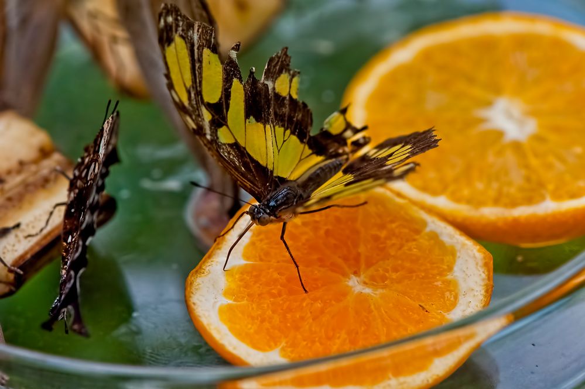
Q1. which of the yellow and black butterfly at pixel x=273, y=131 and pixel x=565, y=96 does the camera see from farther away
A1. pixel x=565, y=96

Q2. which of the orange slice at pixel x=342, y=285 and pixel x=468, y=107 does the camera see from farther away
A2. pixel x=468, y=107

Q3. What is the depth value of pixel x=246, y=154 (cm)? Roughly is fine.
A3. 28 cm

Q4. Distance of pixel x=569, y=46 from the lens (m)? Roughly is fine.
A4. 0.35 m

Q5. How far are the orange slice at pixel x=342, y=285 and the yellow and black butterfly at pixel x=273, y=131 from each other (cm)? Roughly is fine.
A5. 4 cm

